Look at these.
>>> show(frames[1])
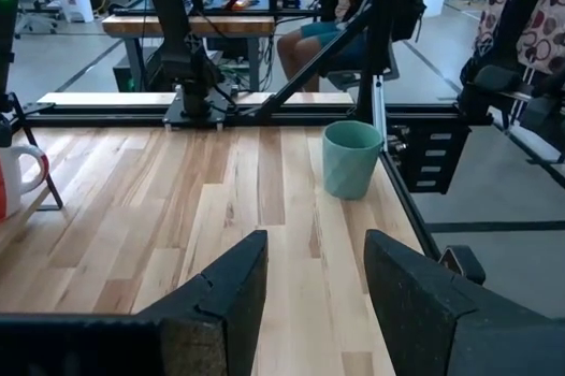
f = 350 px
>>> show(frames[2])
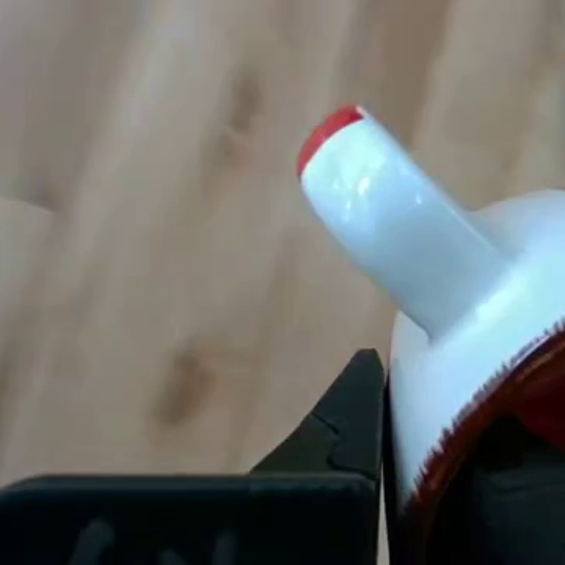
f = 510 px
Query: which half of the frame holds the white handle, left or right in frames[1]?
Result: Left.
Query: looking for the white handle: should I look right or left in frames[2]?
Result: Right.
